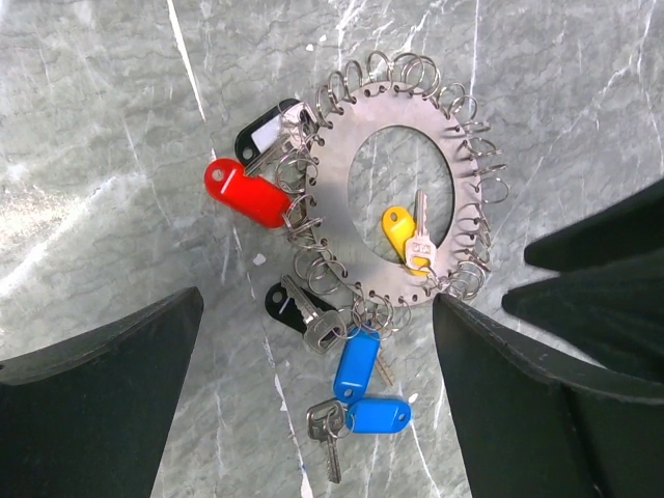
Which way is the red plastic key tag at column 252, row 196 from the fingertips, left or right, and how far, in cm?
3.5 to the left

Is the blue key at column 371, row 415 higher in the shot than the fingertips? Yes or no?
No

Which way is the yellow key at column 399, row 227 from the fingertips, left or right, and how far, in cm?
4.8 to the right

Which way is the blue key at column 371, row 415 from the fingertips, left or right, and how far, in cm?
3.1 to the right

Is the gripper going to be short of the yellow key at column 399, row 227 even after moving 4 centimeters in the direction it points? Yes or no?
Yes

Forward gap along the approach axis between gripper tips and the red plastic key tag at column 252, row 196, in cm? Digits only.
7.2

